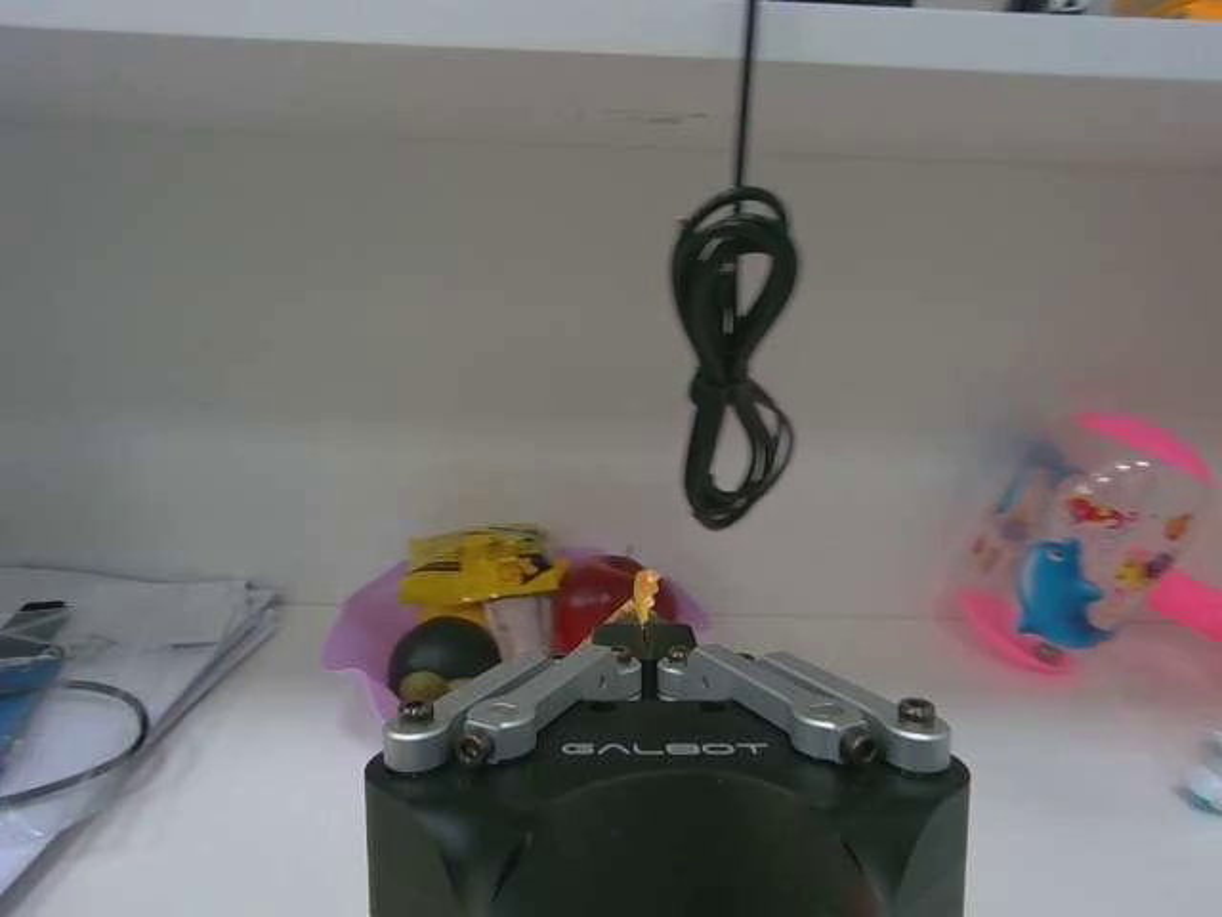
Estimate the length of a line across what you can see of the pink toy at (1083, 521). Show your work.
True span: about 15.0 cm
Edges: (1075, 417), (1094, 644)
Apparent span = sqrt((1094 - 1075)^2 + (644 - 417)^2) = 228 px
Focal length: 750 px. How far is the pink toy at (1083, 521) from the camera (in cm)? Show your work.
Depth = focal length * true span / apparent span = 750 * 15.0 / 228 = 49.3 cm
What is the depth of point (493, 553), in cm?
45.2
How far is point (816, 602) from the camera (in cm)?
55.9
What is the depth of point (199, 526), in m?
0.540
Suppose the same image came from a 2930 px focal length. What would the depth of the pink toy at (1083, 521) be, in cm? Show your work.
Depth = focal length * true span / apparent span = 2930 * 15.0 / 228 = 192.8 cm
